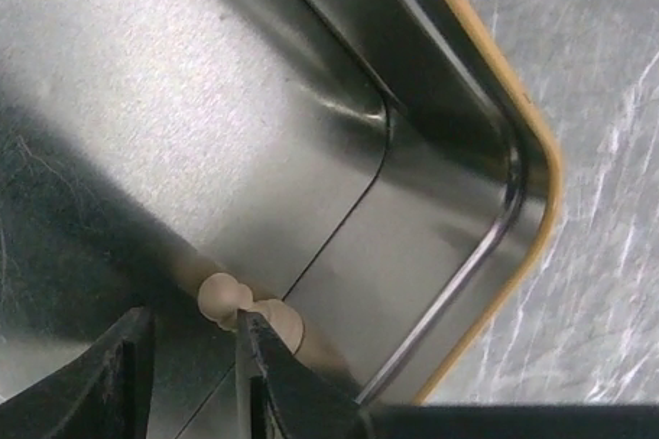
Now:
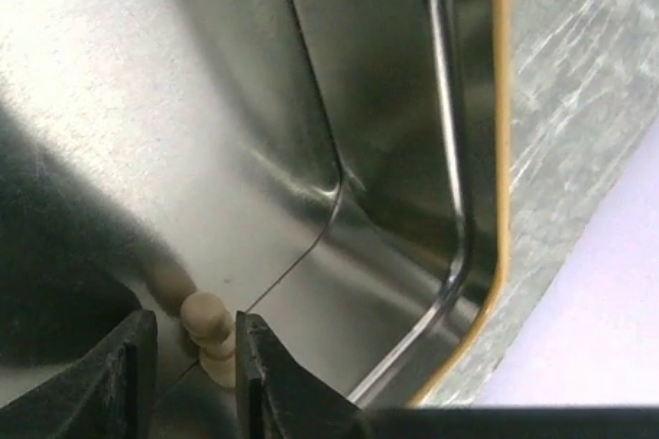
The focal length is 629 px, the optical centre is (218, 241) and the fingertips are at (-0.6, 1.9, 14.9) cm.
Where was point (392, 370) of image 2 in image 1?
[457, 297]
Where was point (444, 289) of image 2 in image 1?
[508, 195]
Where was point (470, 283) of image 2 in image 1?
[536, 181]
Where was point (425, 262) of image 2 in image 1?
[486, 167]
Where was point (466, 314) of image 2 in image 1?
[534, 220]
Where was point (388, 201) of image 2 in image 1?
[428, 115]
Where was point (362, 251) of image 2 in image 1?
[421, 175]
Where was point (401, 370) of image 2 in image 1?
[463, 299]
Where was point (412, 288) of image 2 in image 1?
[475, 202]
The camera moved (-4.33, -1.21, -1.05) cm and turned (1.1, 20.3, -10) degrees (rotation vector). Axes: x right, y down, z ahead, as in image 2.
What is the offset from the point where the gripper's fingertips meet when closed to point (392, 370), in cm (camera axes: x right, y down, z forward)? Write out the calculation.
Match in image 1: (457, 297)
Lens distortion: small
With the camera's turn undone = (457, 297) rotated by (-1.1, -20.3, 10) degrees = (212, 325)
Parallax in x = 212 - 392 = -180 px
Pixels from centre = 212 - 218 = -6 px
Depth = (focal length × move right - pixels from centre × move ahead) / parallax = (629 × (-4.33) - (-6) × (-1.05)) / (-180) = (-2723.57 - 6.3) / (-180) = -2729.87 / (-180) = 15.2 cm
Right of the camera = (x - centre x) × depth / focal length = (392 - 218) × 15.2 / 629 = 4.2 cm
Down from the camera = (y - centre y) × depth / focal length = (370 - 241) × 15.2 / 629 = 3.1 cm
Offset = (right, down, depth) - fingertips = (4.2, 3.1, 15.2) - (-0.6, 1.9, 14.9) = (4.8, 1.2, 0.3) cm
Is that point where the fingertips would close? maybe
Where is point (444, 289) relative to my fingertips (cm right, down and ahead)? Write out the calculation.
Match in image 1: (508, 195)
Lens distortion: small
With the camera's turn undone = (508, 195) rotated by (-1.1, -20.3, 10) degrees = (270, 239)
Parallax in x = 270 - 444 = -174 px
Pixels from centre = 270 - 218 = 52 px
Depth = (focal length × move right - pixels from centre × move ahead) / parallax = (629 × (-4.33) - 52 × (-1.05)) / (-174) = (-2723.57 - (-54.6)) / (-174) = -2668.97 / (-174) = 15.3 cm
Right of the camera = (x - centre x) × depth / focal length = (444 - 218) × 15.3 / 629 = 5.5 cm
Down from the camera = (y - centre y) × depth / focal length = (289 - 241) × 15.3 / 629 = 1.2 cm
Offset = (right, down, depth) - fingertips = (5.5, 1.2, 15.3) - (-0.6, 1.9, 14.9) = (6.1, -0.7, 0.4) cm
Is that point where the fingertips would close? no
